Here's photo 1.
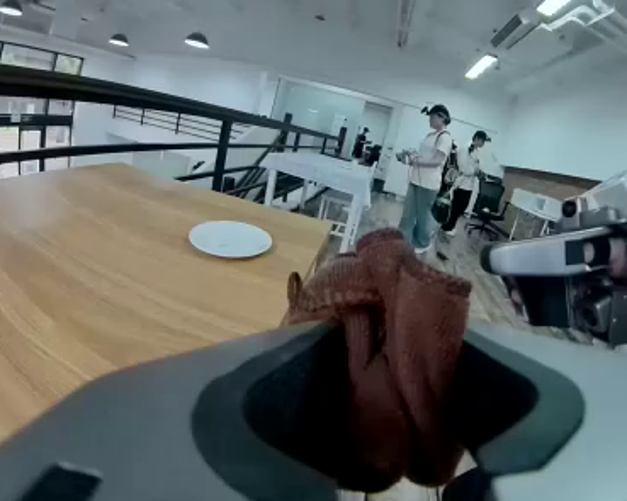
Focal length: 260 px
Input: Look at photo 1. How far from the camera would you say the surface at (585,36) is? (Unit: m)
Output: 1.23 m
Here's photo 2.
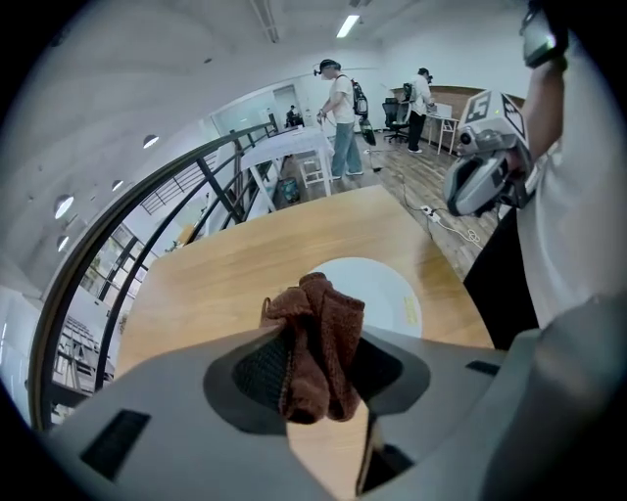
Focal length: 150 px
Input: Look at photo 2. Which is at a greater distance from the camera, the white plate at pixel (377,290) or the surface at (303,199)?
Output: the surface at (303,199)
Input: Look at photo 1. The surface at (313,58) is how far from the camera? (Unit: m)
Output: 4.34 m
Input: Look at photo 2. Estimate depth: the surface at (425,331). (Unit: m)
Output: 0.13 m
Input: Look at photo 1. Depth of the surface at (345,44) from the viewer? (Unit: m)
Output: 4.09 m
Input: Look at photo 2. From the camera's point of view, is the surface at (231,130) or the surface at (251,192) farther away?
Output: the surface at (231,130)
